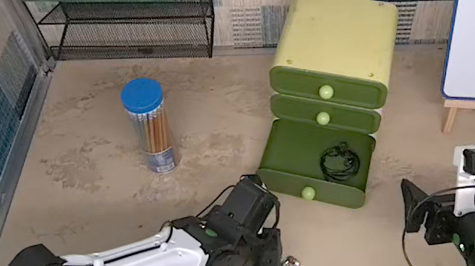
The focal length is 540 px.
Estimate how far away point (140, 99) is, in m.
0.886
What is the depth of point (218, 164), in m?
1.047
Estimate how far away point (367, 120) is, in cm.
95.2
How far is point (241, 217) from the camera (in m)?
0.709
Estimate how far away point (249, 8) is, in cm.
118.8
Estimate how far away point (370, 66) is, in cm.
90.1
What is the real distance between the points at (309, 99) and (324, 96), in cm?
3.2
